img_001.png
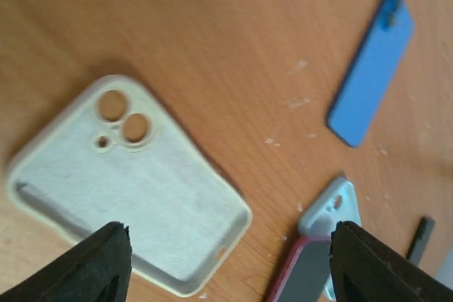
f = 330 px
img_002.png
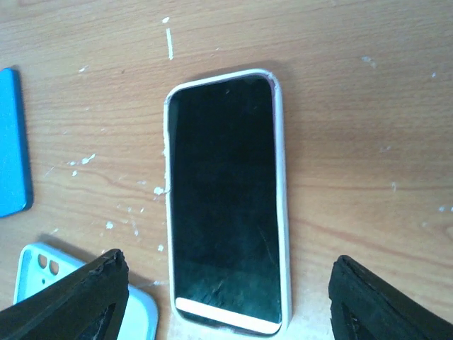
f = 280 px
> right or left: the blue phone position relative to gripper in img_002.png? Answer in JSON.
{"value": "left"}
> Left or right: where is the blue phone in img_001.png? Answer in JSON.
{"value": "right"}
